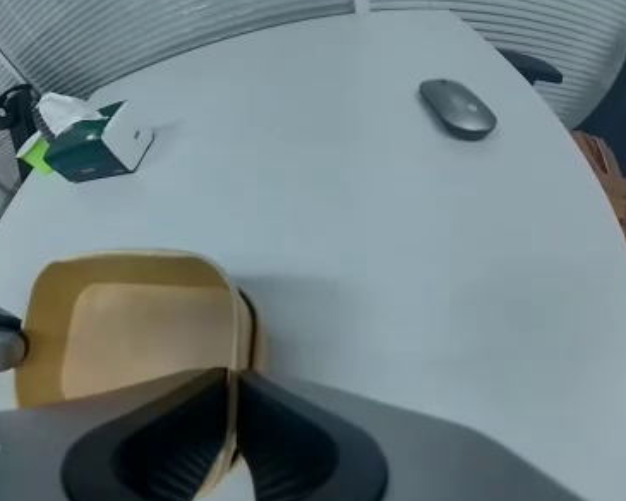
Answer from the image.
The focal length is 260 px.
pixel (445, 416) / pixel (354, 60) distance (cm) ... 42
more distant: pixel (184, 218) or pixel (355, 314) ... pixel (184, 218)
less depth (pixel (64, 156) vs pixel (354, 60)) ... pixel (64, 156)
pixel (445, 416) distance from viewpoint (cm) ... 14
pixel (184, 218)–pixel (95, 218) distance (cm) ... 15
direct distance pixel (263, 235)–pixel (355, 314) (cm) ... 10
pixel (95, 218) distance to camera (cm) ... 25
